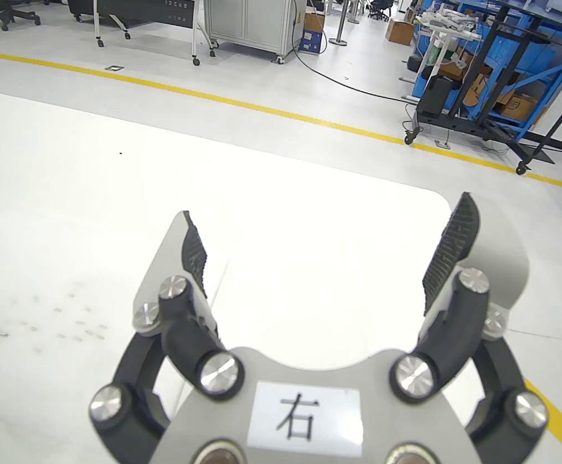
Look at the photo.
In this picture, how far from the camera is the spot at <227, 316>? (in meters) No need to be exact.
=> about 0.30 meters
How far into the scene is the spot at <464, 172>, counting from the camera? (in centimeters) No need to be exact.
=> about 170 centimeters
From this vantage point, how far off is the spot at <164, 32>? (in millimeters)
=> about 2891 millimeters
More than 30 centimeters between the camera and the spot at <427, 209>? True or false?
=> true
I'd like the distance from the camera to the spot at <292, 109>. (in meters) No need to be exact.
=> about 2.07 meters
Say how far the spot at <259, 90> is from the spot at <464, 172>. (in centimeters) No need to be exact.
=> about 179 centimeters
